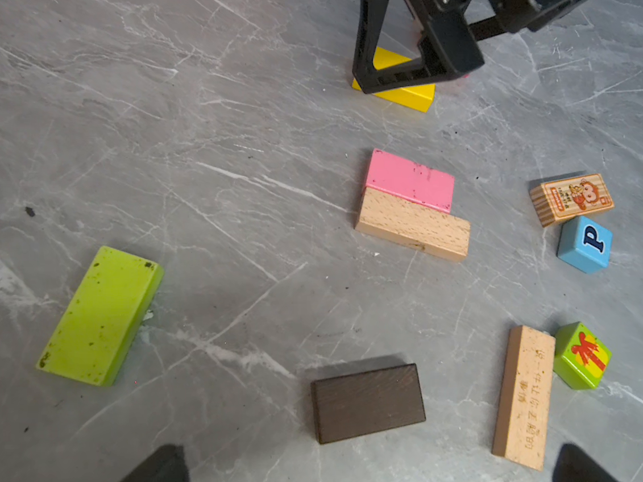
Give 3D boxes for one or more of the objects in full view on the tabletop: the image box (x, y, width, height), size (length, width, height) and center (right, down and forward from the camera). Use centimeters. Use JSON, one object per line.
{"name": "lime green block", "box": [554, 322, 57, 68], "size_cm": [3.2, 3.0, 2.0], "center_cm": [16.4, 7.2, 23.2]}
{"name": "blue letter cube", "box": [558, 216, 55, 57], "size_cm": [3.2, 3.0, 1.9], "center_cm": [19.1, 0.4, 26.1]}
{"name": "printed wooden block", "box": [530, 174, 84, 53], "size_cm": [6.3, 2.9, 1.5], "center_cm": [19.1, -2.9, 27.6]}

